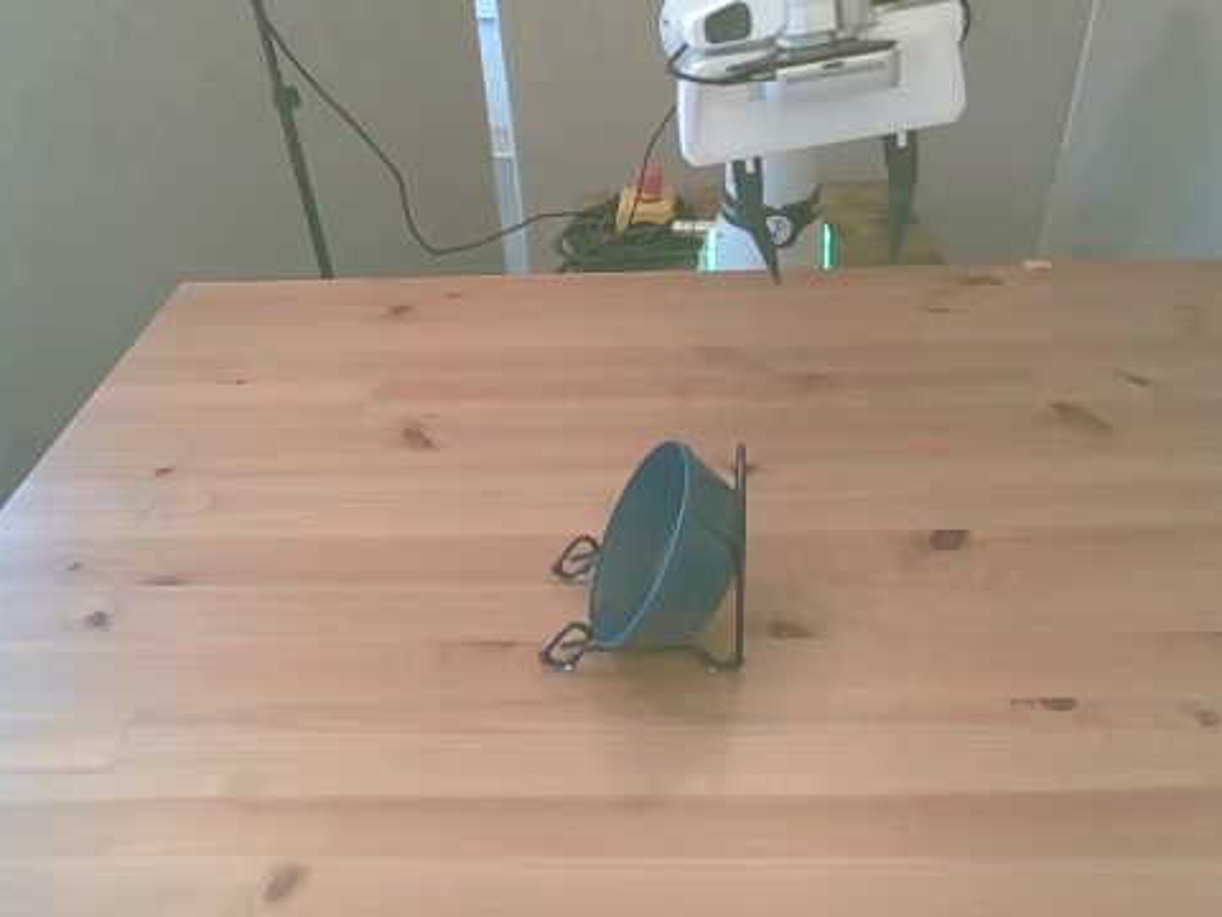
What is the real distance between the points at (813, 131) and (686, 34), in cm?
11.1
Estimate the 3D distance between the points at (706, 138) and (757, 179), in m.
0.049
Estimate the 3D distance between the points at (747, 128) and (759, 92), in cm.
2.5
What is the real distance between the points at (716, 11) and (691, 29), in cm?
2.0
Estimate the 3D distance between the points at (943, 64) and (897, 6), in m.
0.050
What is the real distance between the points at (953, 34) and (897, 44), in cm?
3.7
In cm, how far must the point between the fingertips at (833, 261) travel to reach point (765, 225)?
6.4
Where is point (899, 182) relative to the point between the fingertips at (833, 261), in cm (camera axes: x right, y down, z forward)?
4.0, -5.3, -3.6
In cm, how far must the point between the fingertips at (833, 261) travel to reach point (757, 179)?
9.0
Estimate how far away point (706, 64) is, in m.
0.665
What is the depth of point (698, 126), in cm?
68.8
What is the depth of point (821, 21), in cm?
63.7
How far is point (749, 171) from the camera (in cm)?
70.9
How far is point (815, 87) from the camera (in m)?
0.679
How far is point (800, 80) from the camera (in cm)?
67.9
